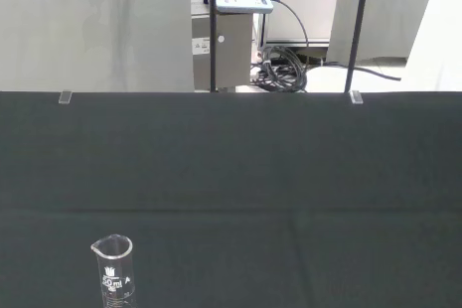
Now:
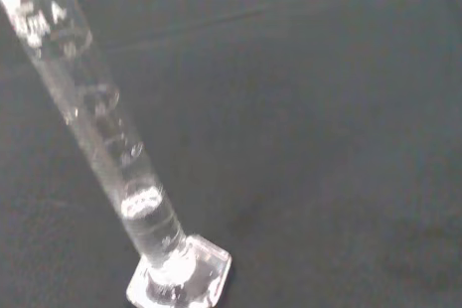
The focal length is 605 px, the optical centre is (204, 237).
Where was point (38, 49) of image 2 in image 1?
[112, 292]
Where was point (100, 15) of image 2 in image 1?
[56, 180]
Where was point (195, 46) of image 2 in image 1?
[131, 227]
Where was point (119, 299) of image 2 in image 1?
out of view
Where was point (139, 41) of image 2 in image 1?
[89, 211]
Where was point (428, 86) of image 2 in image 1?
[277, 294]
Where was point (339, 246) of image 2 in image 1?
out of view
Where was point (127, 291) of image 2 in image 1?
out of view
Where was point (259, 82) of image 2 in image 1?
[177, 267]
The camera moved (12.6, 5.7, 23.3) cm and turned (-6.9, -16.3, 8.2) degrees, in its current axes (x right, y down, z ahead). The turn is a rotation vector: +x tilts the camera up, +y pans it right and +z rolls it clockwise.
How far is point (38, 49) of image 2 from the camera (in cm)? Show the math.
Match in image 1: (112, 292)
Lens distortion: small
Corrected for the turn = (112, 292) rotated by (6.9, 16.3, -8.2) degrees = (288, 219)
Shift in x = 288 - 38 = 250 px
Pixels from centre = 288 - 204 = 84 px
Depth = (focal length * move right - pixels from centre * move ahead) / shift = (605 * 12.6 - 84 * 23.3) / 250 = (7623 - 1957.2) / 250 = 5665.8 / 250 = 22.7 cm
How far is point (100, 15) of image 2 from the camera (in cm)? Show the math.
Match in image 1: (56, 180)
Lens distortion: small
Corrected for the turn = (56, 180) rotated by (6.9, 16.3, -8.2) degrees = (218, 117)
Shift in x = 218 - 100 = 118 px
Pixels from centre = 218 - 204 = 14 px
Depth = (focal length * move right - pixels from centre * move ahead) / shift = (605 * 12.6 - 14 * 23.3) / 118 = (7623 - 326.2) / 118 = 7296.8 / 118 = 61.8 cm
